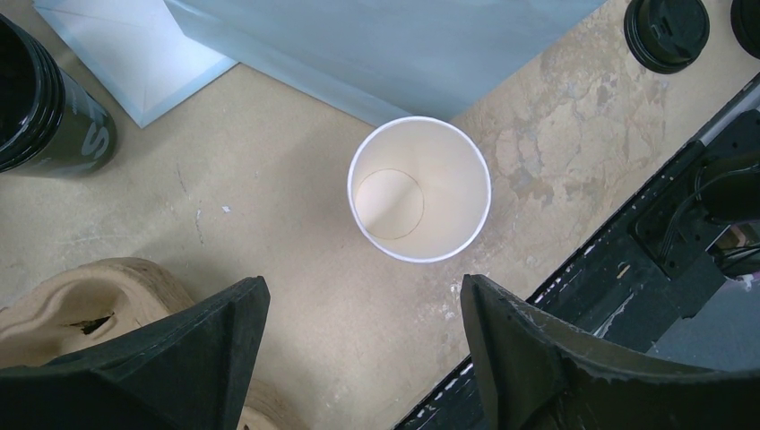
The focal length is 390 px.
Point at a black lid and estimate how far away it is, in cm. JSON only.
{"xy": [666, 24], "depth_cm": 38.2}
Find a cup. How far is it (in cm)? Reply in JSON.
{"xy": [418, 172], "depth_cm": 32.0}
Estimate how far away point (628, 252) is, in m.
0.372
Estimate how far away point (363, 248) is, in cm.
33.1
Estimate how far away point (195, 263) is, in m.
0.306
